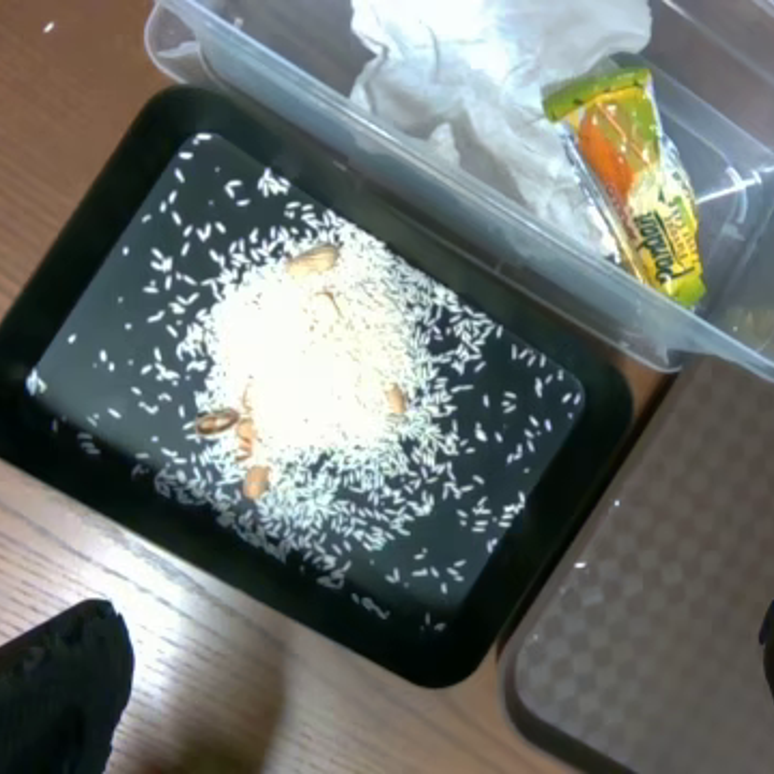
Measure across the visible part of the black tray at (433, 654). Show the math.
Real size ≈ 29.6 cm
Opposite edges: (58, 238), (560, 551)
Size in the image = √((560 − 58)² + (551 − 238)²) = 592 px
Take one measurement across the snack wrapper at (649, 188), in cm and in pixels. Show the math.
Real size ≈ 5.0 cm
Opposite edges: (596, 208), (686, 175)
Size in the image = √((686 − 596)² + (208 − 175)²) = 96 px
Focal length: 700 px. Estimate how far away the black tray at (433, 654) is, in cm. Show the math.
Distance = focal length × real size / size in the image = 700 × 29.6 / 592 = 35.0 cm
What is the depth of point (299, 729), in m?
0.374
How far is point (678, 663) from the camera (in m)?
0.408
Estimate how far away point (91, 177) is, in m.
0.335
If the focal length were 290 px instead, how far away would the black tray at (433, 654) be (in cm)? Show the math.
Distance = focal length × real size / size in the image = 290 × 29.6 / 592 = 14.5 cm
